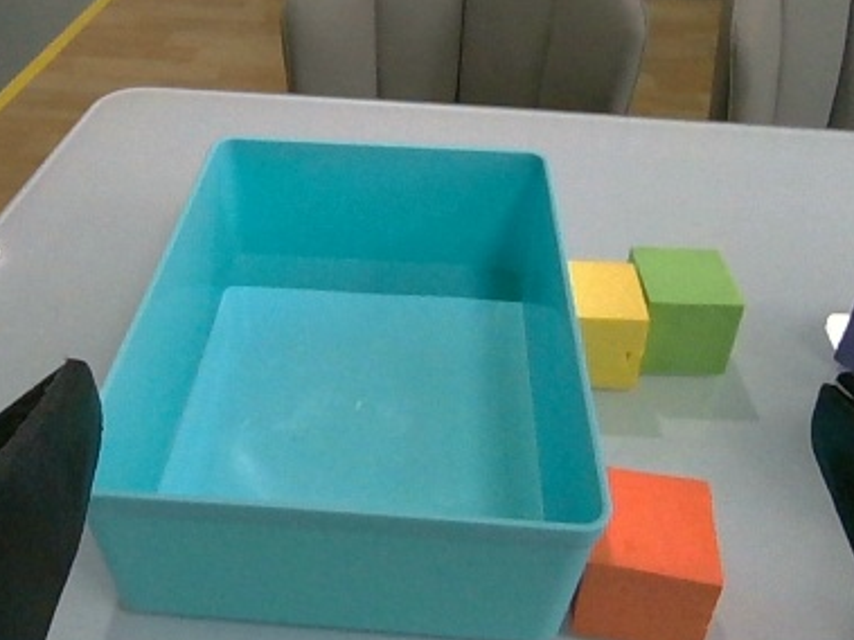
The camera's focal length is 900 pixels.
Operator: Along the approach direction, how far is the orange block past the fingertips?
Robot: 191 millimetres
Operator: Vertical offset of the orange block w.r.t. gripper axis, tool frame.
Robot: 282 millimetres down
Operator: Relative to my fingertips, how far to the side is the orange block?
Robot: 121 millimetres right
